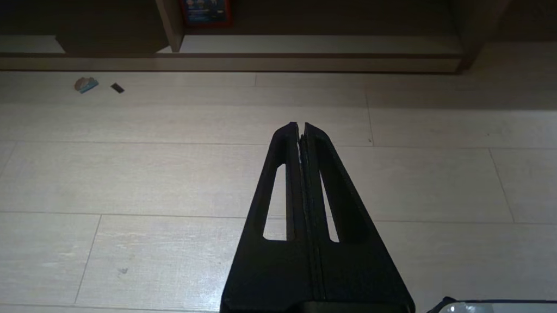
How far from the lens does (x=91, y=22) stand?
1027mm

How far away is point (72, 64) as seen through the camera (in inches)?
38.94

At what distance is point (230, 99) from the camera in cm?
96.7

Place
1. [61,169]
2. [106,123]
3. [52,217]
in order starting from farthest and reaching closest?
[106,123]
[61,169]
[52,217]

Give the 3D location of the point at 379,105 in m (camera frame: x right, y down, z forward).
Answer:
(0.271, -0.140, 0.955)

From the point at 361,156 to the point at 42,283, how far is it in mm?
754

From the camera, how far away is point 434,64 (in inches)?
38.48

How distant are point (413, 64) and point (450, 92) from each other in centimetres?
12.7

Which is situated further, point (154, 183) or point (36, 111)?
point (36, 111)

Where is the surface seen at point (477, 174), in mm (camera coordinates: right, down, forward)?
(472, 42, 847)

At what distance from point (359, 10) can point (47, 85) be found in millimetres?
937

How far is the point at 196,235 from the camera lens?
767 millimetres

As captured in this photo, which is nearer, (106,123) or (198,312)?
(198,312)

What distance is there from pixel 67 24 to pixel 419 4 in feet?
3.447

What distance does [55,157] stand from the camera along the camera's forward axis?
0.869 m

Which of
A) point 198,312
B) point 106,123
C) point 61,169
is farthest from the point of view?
point 106,123

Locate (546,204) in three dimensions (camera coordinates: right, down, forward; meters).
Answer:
(0.603, 0.107, 0.808)

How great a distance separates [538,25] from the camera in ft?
3.631

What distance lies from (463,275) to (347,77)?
571 mm

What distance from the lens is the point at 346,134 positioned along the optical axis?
2.978 ft

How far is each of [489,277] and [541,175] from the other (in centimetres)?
30.6

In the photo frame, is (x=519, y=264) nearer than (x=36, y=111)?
Yes

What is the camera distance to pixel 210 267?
2.402ft
